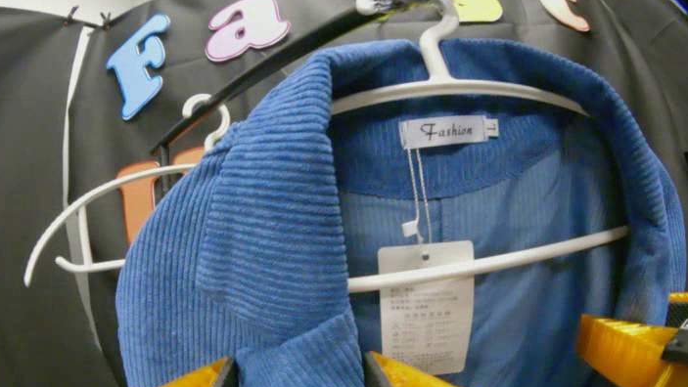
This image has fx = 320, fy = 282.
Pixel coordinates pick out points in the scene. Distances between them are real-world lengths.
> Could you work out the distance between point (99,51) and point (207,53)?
around 0.451m
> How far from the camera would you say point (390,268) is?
around 0.144m
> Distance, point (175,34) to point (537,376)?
around 0.974m
